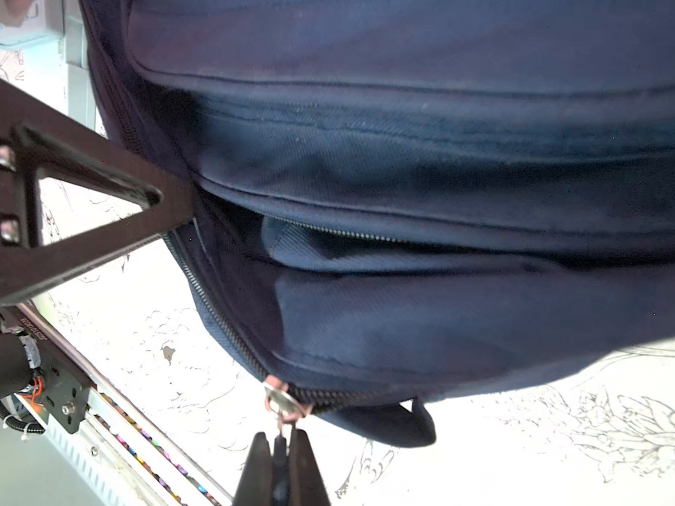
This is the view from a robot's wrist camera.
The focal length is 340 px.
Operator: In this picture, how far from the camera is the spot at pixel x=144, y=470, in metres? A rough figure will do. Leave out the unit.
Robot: 0.30
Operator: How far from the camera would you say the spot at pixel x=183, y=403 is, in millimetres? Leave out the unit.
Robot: 271
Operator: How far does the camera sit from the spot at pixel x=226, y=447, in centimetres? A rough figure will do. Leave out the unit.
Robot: 26
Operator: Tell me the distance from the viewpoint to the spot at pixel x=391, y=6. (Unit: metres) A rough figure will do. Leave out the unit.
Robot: 0.10
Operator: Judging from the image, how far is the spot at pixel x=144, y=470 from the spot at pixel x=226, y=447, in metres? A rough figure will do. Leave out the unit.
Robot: 0.11
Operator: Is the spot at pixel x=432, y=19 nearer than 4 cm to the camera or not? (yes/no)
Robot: no
